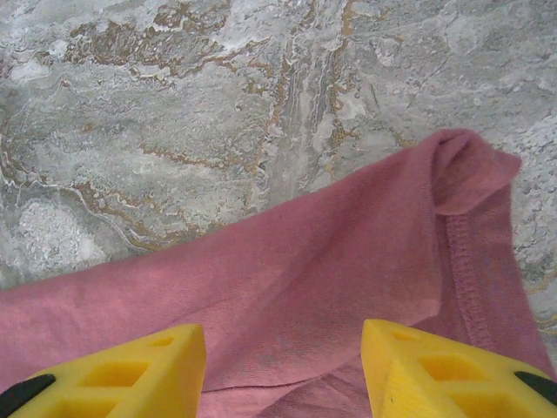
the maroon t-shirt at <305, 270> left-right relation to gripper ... right
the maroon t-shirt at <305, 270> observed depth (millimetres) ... 148
